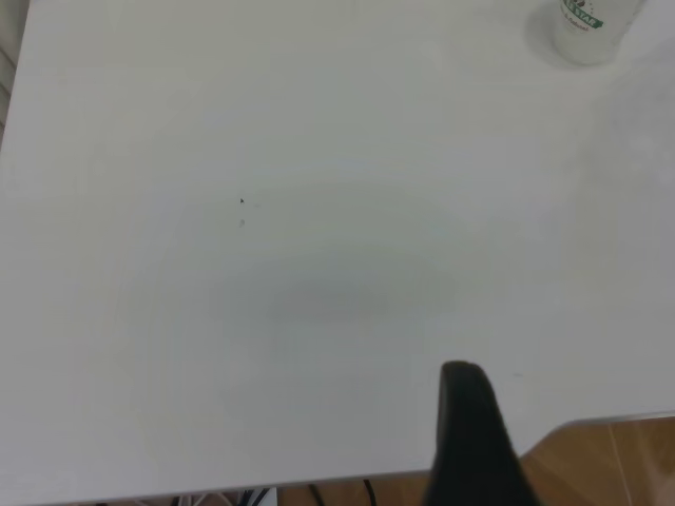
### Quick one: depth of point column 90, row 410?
48.2 cm.

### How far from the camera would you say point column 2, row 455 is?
47.1 cm.

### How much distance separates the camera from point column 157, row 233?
54.3 cm.

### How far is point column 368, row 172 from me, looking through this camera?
55.9 cm.

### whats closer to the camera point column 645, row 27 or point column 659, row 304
Point column 659, row 304.

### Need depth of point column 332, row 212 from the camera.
54.4 cm.

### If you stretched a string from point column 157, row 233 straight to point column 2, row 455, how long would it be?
20.1 cm.

